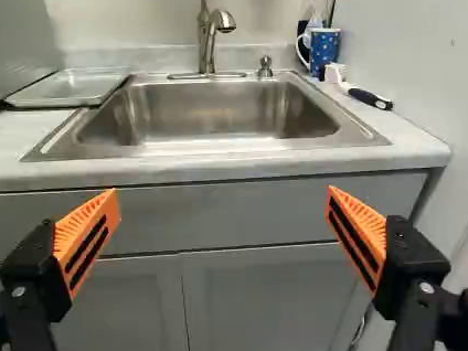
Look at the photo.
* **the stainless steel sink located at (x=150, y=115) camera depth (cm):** 86.1
